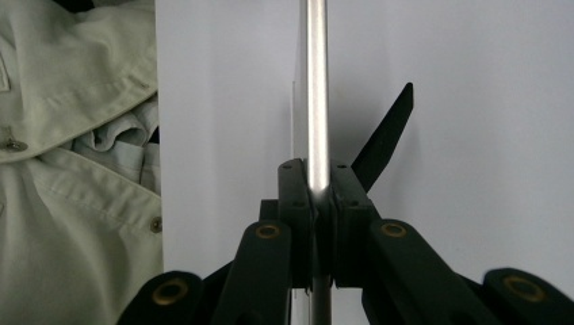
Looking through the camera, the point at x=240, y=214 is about 261 millimeters away.
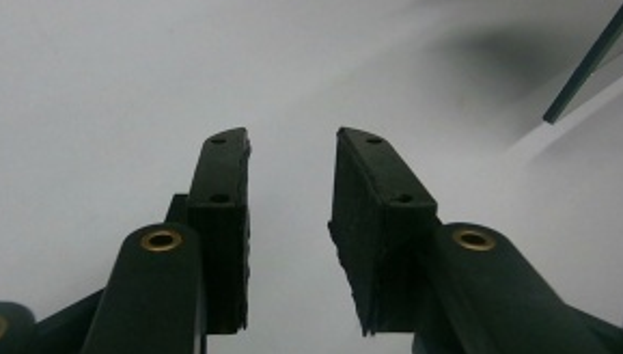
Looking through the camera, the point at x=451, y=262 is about 74 millimeters away.
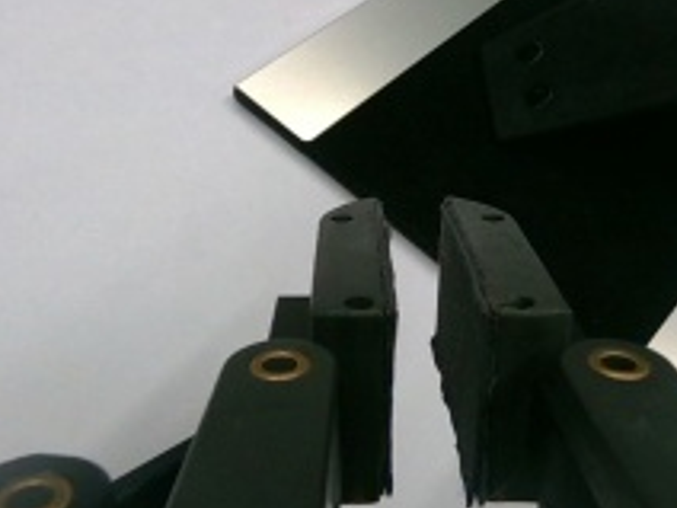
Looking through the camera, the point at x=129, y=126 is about 196 millimeters away.
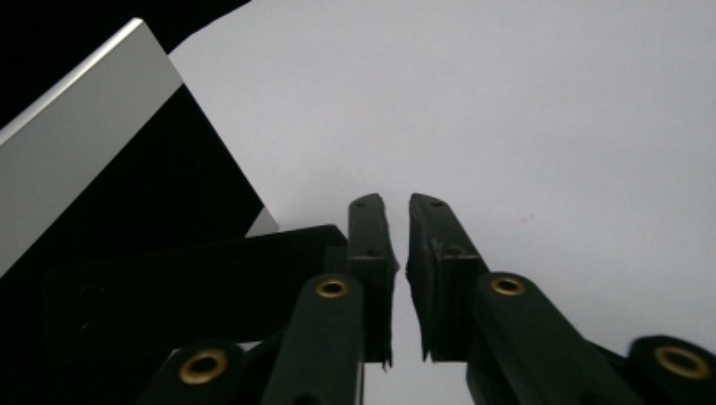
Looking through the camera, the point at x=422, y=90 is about 304 millimeters away.
